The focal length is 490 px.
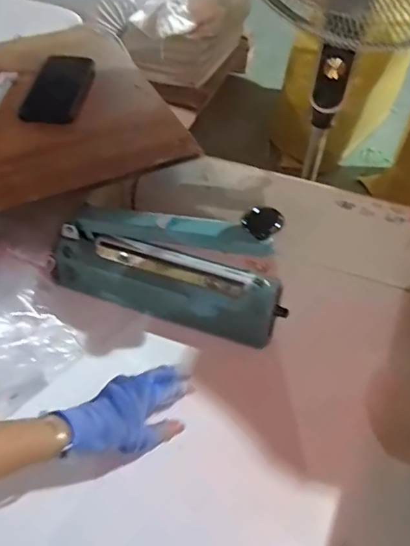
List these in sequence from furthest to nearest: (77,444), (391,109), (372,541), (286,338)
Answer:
(391,109) → (286,338) → (372,541) → (77,444)

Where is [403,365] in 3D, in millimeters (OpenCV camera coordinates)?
(256, 119, 649)

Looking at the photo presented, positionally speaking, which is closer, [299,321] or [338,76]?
[299,321]

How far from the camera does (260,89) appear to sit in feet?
5.393

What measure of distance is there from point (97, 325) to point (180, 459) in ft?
0.680

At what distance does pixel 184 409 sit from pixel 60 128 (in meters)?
0.418

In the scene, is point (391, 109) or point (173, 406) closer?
point (173, 406)

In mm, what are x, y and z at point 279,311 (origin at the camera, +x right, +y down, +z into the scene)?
(97, 50, 642)

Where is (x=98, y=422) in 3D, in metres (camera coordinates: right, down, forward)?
(-0.109, 0.153, 0.499)

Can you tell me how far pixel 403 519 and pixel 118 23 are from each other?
5.434 feet

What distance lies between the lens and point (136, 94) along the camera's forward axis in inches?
28.61

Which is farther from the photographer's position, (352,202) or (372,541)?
(352,202)

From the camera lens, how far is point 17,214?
677mm

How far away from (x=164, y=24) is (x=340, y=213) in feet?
3.426

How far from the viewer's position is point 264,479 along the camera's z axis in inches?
22.69

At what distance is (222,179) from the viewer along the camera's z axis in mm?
675

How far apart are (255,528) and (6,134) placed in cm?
58.1

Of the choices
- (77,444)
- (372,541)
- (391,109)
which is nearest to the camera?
(77,444)

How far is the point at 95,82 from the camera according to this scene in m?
0.737

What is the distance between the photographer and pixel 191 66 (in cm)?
156.4

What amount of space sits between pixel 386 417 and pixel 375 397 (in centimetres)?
2.7

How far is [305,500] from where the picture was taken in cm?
55.7

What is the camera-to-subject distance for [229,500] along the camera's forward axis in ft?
1.831
